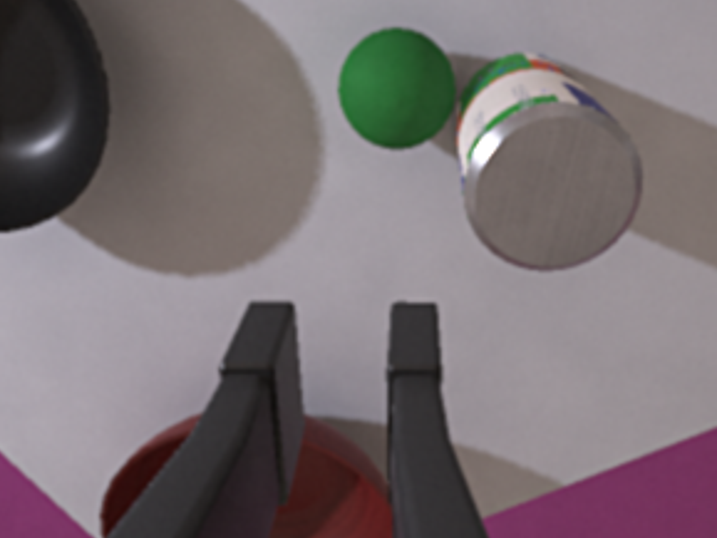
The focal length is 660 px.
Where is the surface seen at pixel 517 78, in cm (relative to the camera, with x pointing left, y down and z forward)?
(-6.8, -8.1, 27.6)

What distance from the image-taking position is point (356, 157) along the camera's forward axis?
1.203 ft

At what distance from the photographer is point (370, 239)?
1.272 ft

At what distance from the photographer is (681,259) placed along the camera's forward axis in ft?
1.218

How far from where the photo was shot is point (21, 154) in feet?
1.241

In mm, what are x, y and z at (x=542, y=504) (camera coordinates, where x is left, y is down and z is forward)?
(-456, 583, 1602)

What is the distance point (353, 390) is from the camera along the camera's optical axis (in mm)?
437

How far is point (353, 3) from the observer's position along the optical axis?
1.089 feet

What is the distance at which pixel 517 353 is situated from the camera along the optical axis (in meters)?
0.411

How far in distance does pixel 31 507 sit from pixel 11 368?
1550 mm

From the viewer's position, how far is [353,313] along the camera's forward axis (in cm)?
41.1

